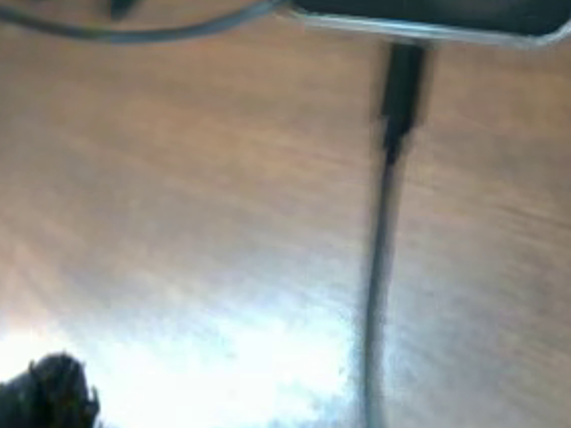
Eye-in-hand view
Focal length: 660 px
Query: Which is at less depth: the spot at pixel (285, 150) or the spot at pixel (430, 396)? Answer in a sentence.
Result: That would be the spot at pixel (430, 396).
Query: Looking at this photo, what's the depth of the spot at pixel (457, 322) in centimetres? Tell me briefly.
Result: Estimated at 26.5cm.
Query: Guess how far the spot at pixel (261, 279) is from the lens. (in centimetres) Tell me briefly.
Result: Roughly 36.8cm from the viewpoint.
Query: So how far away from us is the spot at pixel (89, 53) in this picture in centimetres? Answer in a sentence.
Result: The depth is 59.5cm.
